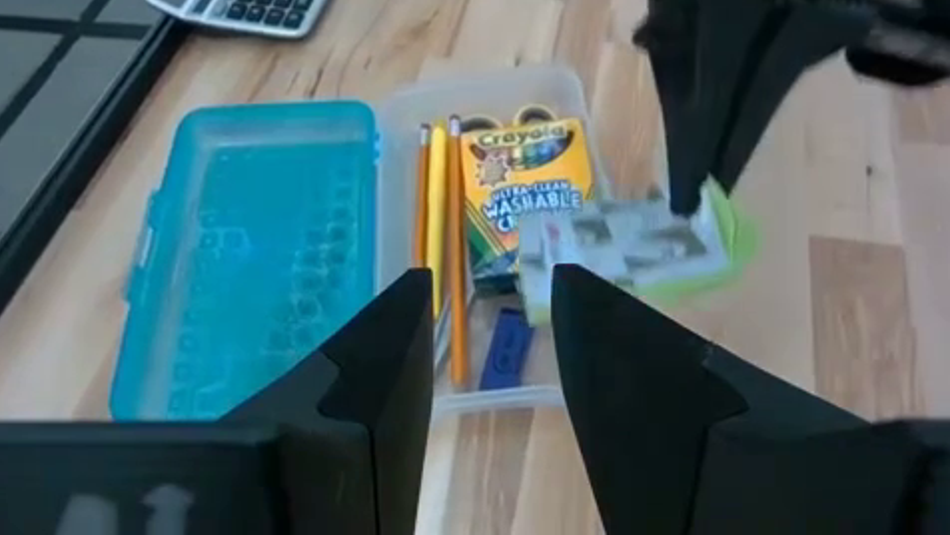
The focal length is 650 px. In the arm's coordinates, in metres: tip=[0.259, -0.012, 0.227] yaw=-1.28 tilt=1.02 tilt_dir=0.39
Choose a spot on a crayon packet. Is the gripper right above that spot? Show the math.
Crayon packet: at (527, 176)
Where the gripper would land: below the image
Gap right in the image ≈ 0.016 m
Gap up in the image ≈ 0.178 m
Image right, in the arm's axes = (cos(yaw), sin(yaw)) = (cos(-1.28), sin(-1.28)) = (0.287, -0.958)
Image up, in the arm's axes = (-sin(yaw), cos(yaw)) = (0.958, 0.287)
Move = gap right × image right + gap up × image up = 0.016 × (0.287, -0.958) + 0.178 × (0.958, 0.287) = (0.175, 0.036) m
Target = tip + move = (0.259, -0.012) + (0.175, 0.036) = (0.434, 0.024) m
Length of the move = √(0.175² + 0.036²) = 0.179 m
Lined up (within 0.02 m)? 0.179 ≥ 0.02, so no
